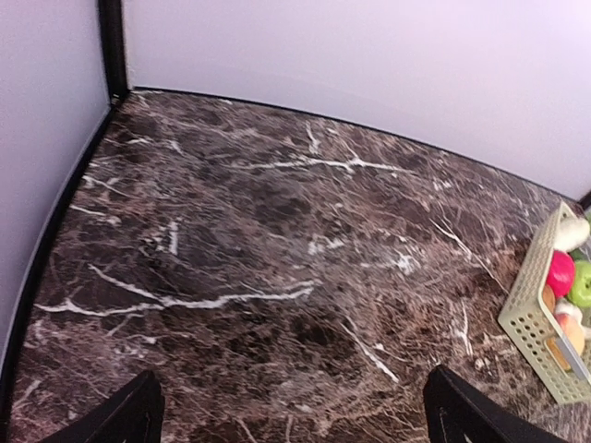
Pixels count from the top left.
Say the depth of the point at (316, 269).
0.332 meters
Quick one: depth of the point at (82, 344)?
0.230 meters
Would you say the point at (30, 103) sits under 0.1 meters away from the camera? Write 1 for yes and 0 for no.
0
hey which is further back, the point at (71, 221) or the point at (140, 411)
The point at (71, 221)
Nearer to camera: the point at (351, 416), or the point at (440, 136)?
The point at (351, 416)
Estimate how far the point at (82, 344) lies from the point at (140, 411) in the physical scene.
0.213 meters
